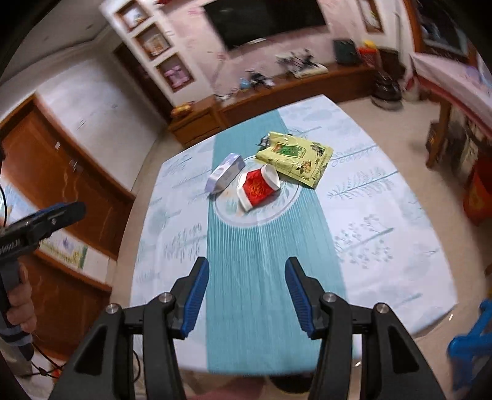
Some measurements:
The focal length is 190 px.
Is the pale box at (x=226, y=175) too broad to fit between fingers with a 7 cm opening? no
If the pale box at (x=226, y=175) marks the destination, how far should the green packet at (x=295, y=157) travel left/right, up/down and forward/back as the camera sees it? left by 14.2 cm; down by 2.6 cm; forward by 6.5 cm
